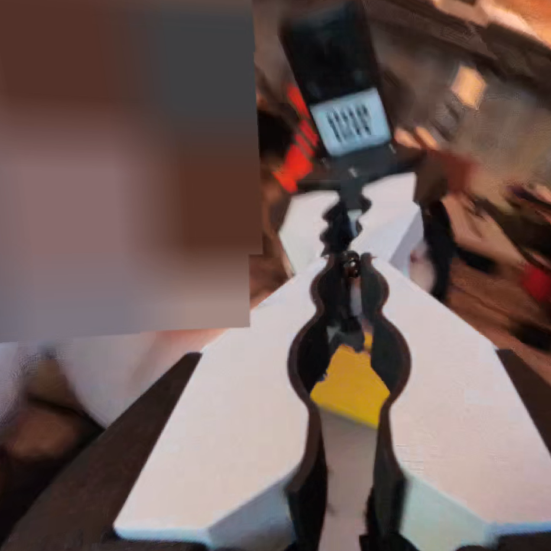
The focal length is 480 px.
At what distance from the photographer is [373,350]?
104mm

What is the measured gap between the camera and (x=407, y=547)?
425mm

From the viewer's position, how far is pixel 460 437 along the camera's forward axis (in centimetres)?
7.1

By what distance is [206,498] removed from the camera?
0.226 feet

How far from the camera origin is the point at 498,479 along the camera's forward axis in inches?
2.52

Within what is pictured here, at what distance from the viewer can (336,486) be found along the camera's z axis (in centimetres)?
50.4

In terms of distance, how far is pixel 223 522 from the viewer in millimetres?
65

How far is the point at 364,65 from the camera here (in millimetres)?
254

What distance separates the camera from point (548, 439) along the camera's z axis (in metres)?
0.068
